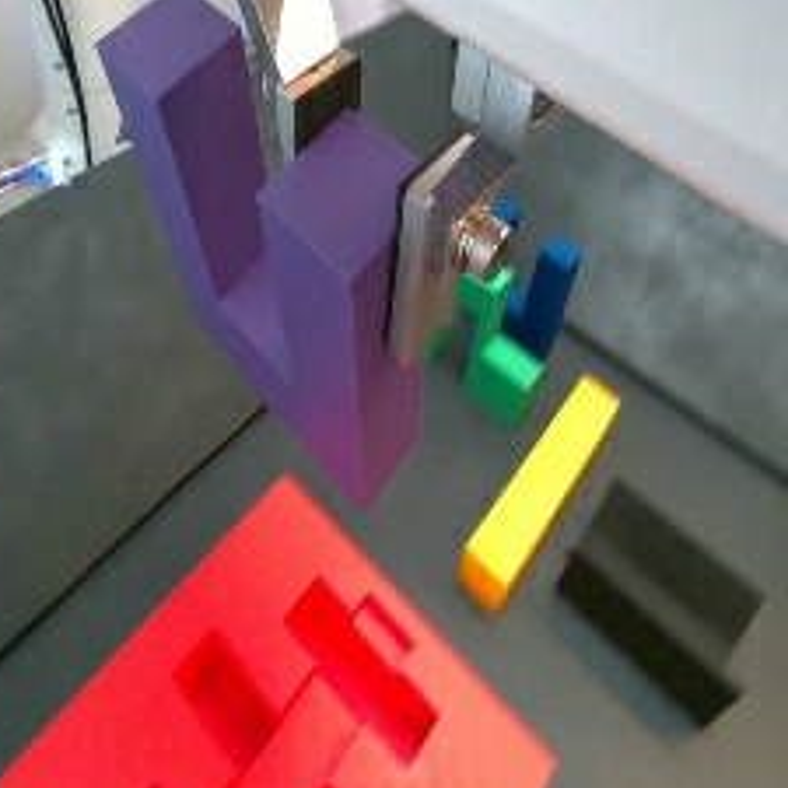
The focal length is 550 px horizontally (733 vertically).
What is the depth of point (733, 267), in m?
0.539
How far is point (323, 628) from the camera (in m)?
0.406
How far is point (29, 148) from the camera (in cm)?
63.4
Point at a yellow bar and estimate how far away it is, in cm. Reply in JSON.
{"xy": [499, 548], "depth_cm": 41.7}
